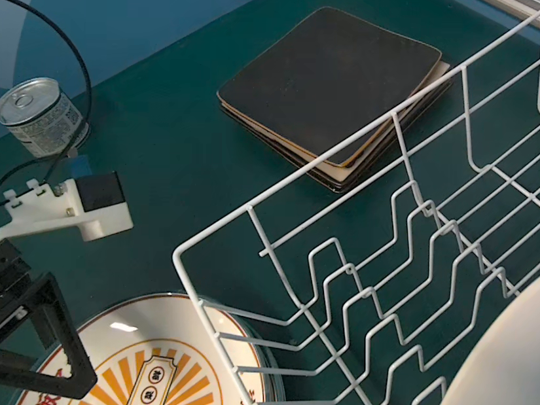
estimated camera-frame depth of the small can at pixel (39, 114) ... 60.5cm
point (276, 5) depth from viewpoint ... 72.1cm
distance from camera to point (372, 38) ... 54.0cm
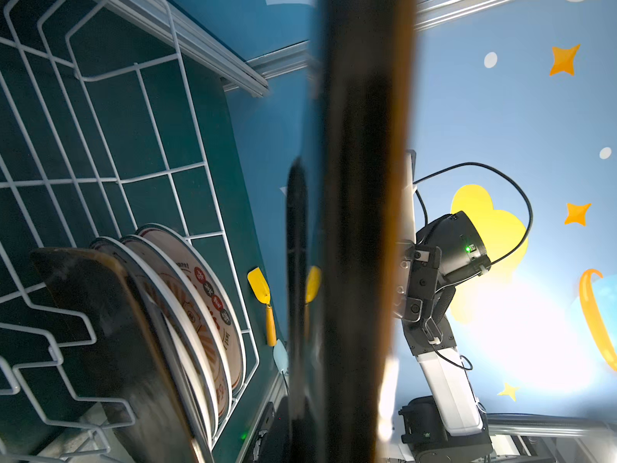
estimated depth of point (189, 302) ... 20.3cm
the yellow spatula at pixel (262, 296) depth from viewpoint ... 65.3cm
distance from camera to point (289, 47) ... 60.1cm
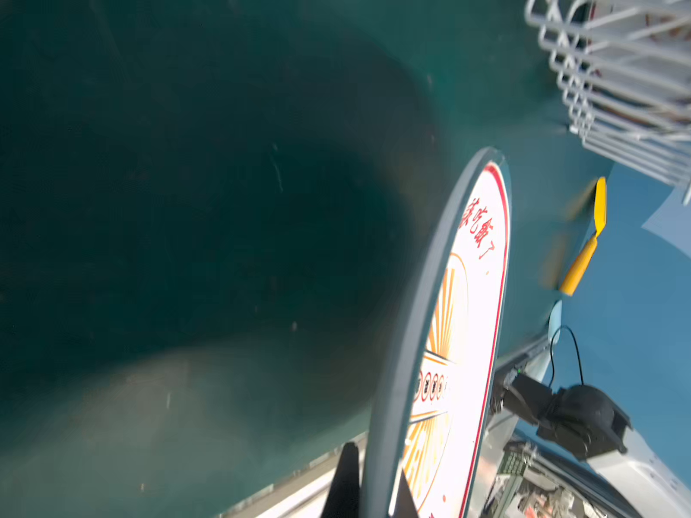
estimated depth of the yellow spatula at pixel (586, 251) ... 50.2cm
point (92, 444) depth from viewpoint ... 9.8cm
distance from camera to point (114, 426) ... 10.1cm
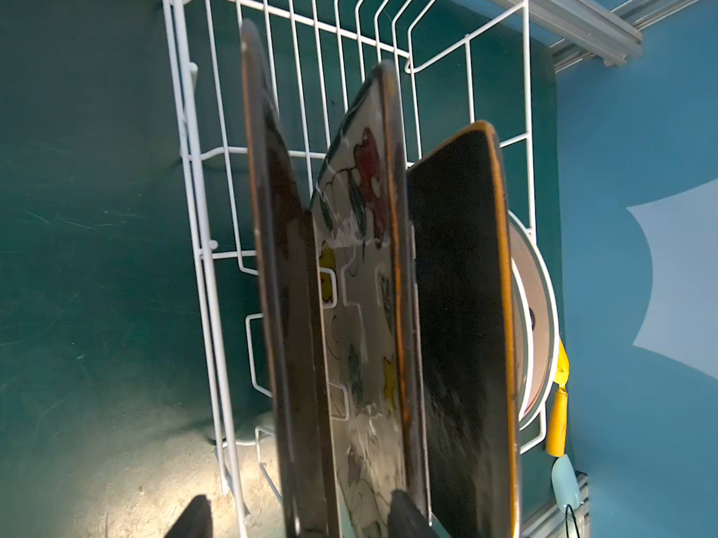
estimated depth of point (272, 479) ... 29.1cm
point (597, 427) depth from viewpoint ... 70.0cm
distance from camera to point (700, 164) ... 60.3cm
